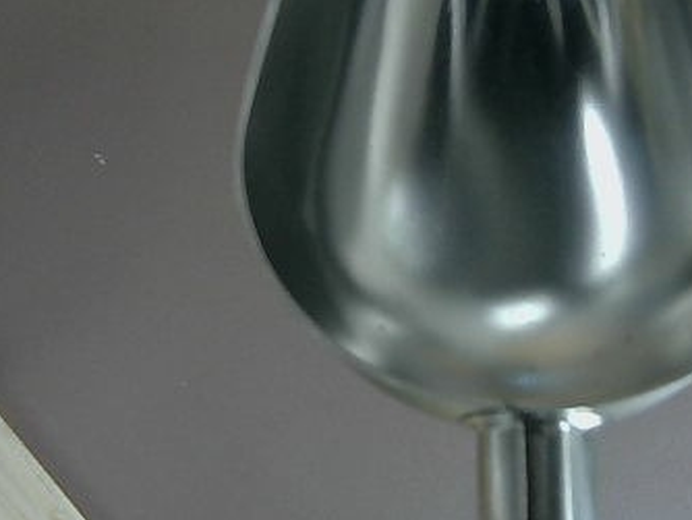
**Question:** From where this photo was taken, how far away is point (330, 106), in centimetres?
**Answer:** 13.7 cm

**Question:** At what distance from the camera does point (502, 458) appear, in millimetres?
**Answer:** 111 mm

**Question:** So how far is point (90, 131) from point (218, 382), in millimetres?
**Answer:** 114 mm

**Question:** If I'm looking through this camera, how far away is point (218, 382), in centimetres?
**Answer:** 40.9 cm

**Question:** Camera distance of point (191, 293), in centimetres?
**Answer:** 40.3 cm

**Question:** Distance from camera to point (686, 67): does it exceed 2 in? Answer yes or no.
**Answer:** yes

